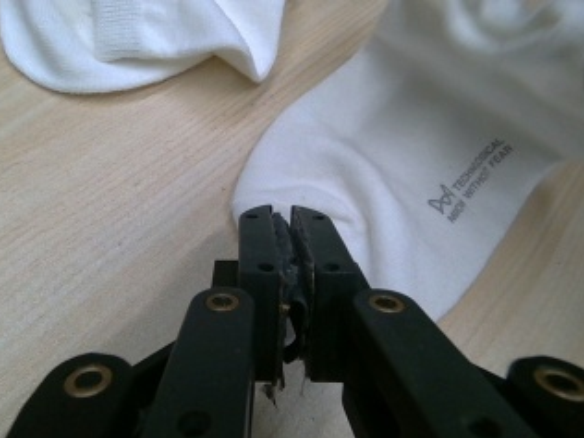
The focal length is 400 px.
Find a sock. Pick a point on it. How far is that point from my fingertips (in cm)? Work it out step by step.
Where the fingertips would meet: pixel (281, 248), depth ≈ 11.4 cm
Sock: pixel (85, 45), depth ≈ 12.9 cm
Ahead = object depth - fingertip depth = 12.9 - 11.4 = 1.5 cm
Right of the fingertips ≈ -6.2 cm
Down from the fingertips ≈ -6.5 cm
Straight-line distance = sqrt(ahead^2 + right^2 + down^2) = sqrt(1.5^2 + (-6.2)^2 + (-6.5)^2) = 9.1 cm
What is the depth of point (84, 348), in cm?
9.7
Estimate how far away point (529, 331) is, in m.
0.119
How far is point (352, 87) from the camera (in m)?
0.142
